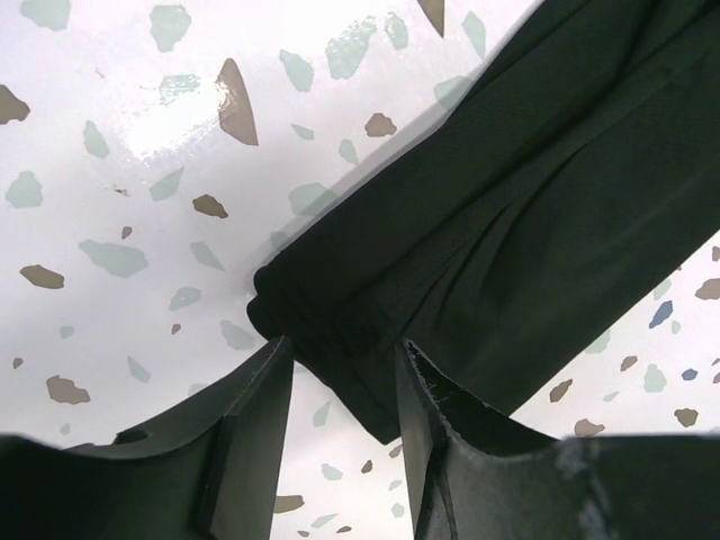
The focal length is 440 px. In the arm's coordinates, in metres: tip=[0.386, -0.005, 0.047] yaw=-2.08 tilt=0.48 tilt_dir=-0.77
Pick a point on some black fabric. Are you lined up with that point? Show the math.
Black fabric: pixel (506, 241)
Spot straight below the gripper: (335, 304)
Offset right in the picture ~ 0.072 m
Offset up in the picture ~ 0.023 m
Picture right, in the arm's axes = (cos(yaw), sin(yaw)) = (cos(-2.08), sin(-2.08)) = (-0.487, -0.873)
Picture up, in the arm's axes = (-sin(yaw), cos(yaw)) = (0.873, -0.487)
Move = offset right * picture right + offset up * picture up = 0.072 * (-0.487, -0.873) + 0.023 * (0.873, -0.487) = (-0.015, -0.074) m
Goal = tip + move = (0.386, -0.005) + (-0.015, -0.074) = (0.371, -0.079) m
Length of the move = sqrt((-0.015)**2 + (-0.074)**2) = 0.076 m
Lined up (within 0.02 m)? 0.076 >= 0.02, so no
